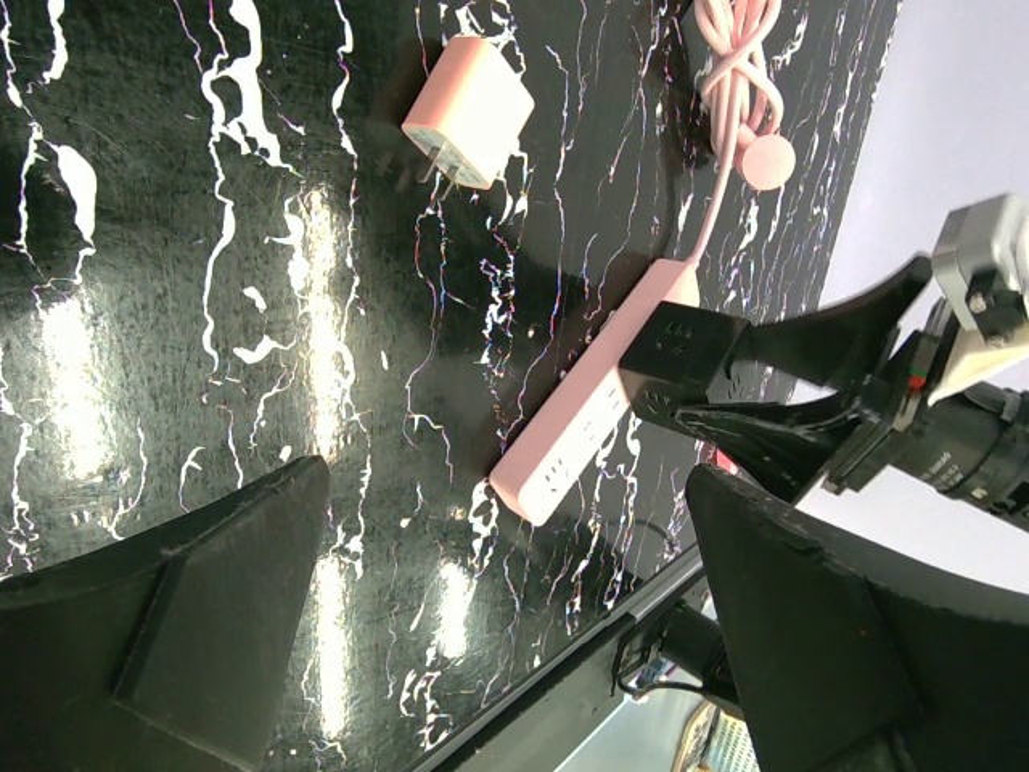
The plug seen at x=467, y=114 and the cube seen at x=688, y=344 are 19.4 centimetres apart.
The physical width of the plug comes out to 4.4 centimetres.
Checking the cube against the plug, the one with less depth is the plug.
